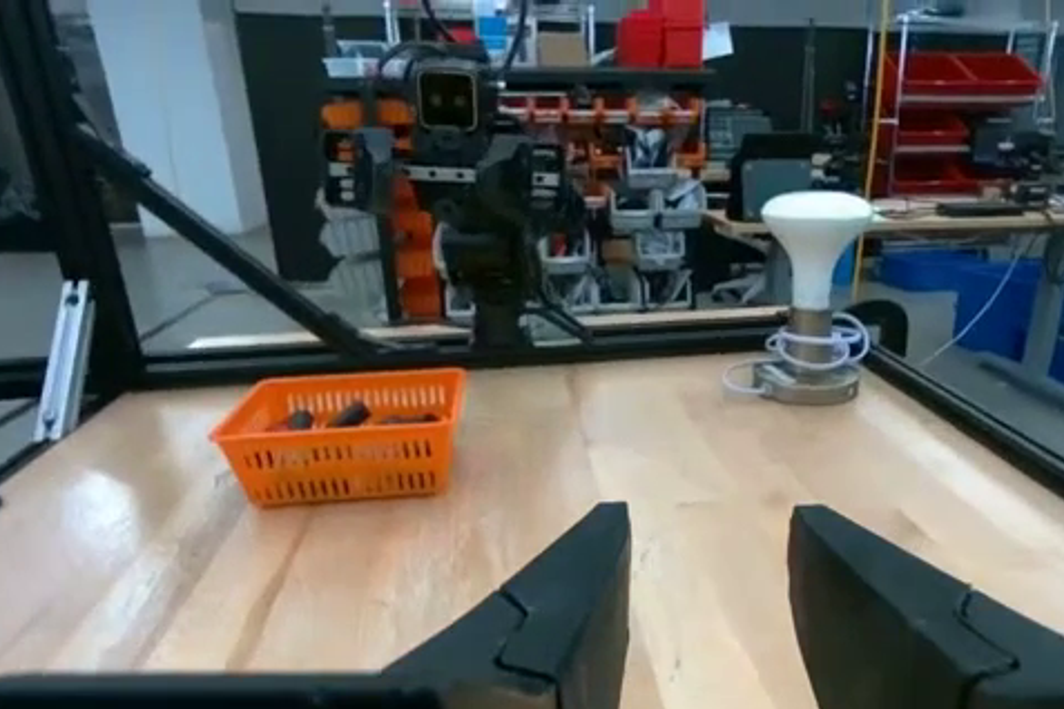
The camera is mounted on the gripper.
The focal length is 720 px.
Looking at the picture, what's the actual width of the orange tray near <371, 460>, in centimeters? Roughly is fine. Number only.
14
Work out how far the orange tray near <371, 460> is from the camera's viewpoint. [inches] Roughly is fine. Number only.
18
